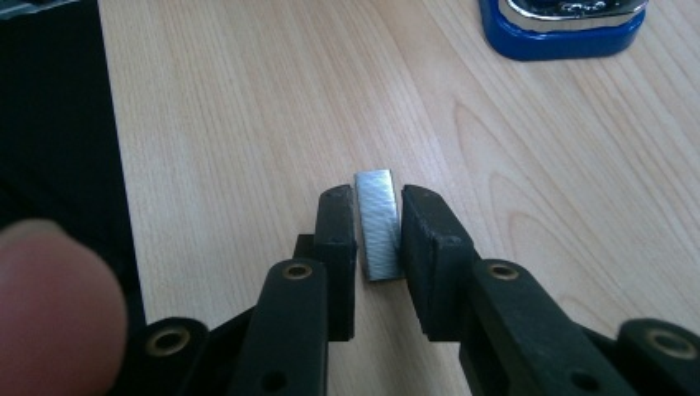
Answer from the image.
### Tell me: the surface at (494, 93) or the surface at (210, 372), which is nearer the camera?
surface at (210, 372)

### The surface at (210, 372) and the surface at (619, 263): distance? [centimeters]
12.3

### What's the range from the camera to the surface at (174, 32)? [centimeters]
15.8

